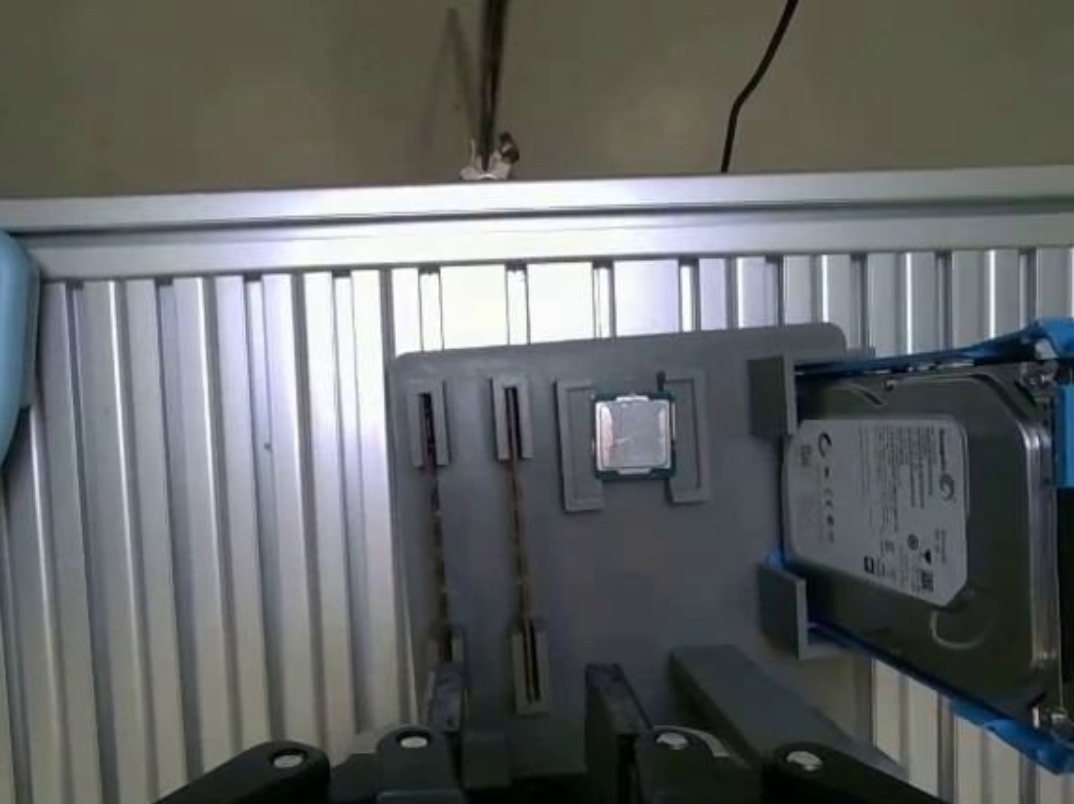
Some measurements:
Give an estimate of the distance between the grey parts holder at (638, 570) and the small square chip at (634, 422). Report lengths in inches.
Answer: 2.7
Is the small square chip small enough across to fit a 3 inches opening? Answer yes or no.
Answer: yes
